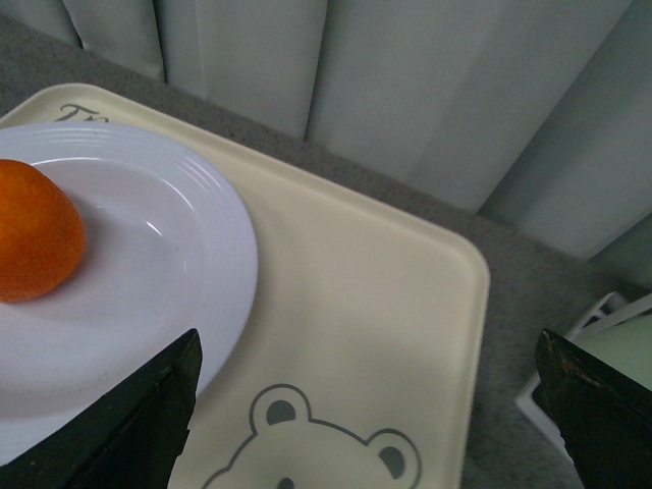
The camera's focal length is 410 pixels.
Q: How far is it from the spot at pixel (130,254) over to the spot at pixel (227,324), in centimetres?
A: About 9.4 centimetres.
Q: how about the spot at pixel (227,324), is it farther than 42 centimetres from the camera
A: No.
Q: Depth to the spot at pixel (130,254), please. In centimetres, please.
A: About 26.9 centimetres.
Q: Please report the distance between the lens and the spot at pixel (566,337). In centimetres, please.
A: About 29.4 centimetres.
